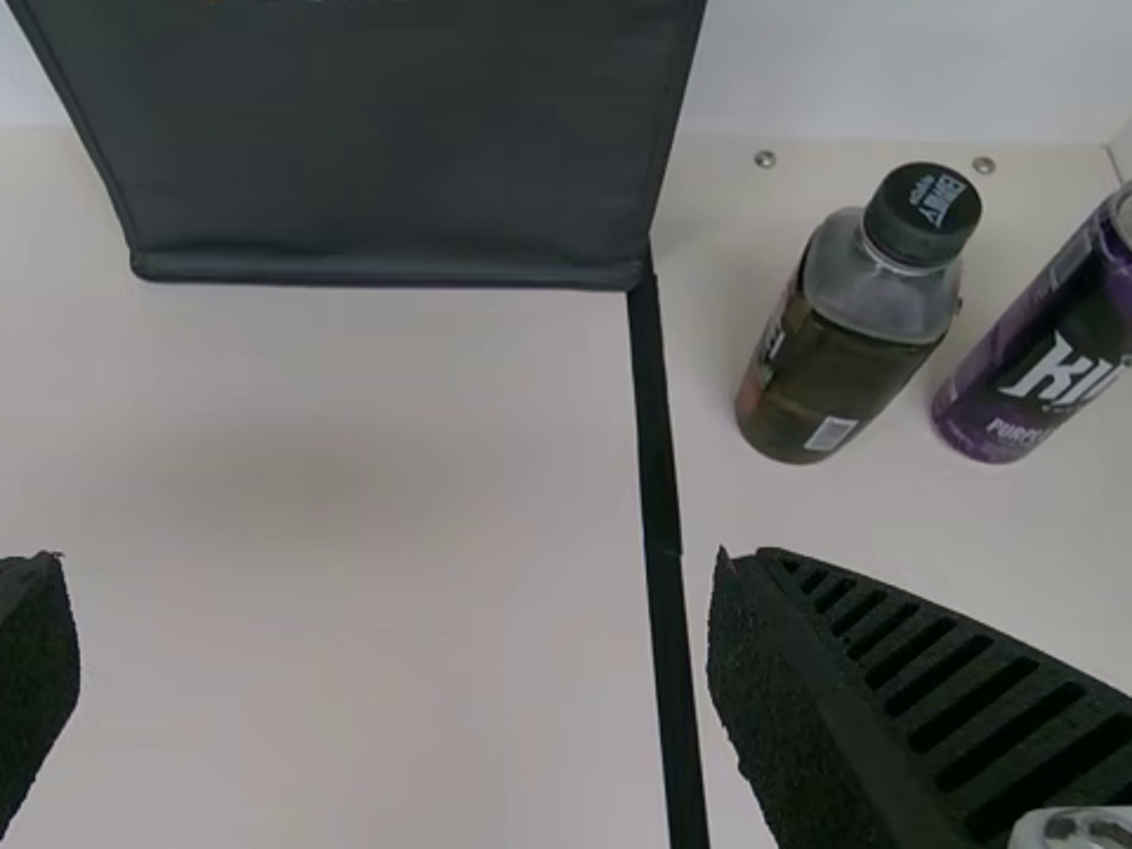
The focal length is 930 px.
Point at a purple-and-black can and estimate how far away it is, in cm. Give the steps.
Position in the image: (1130, 277)
Endpoints: (1043, 273), (1124, 368)
Apparent span = sqrt((1124 - 1043)**2 + (368 - 273)**2) = 125 px
Real span ~ 5.4 cm
Distance = focal length * real span / apparent span = 930 * 5.4 / 125 = 40.2 cm
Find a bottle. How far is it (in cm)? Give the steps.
Position in the image: (869, 305)
Endpoints: (793, 279), (933, 349)
Apparent span = sqrt((933 - 793)**2 + (349 - 279)**2) = 157 px
Real span ~ 6.5 cm
Distance = focal length * real span / apparent span = 930 * 6.5 / 157 = 38.5 cm
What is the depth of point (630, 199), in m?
0.488
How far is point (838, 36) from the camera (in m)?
0.534
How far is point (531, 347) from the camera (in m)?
0.525
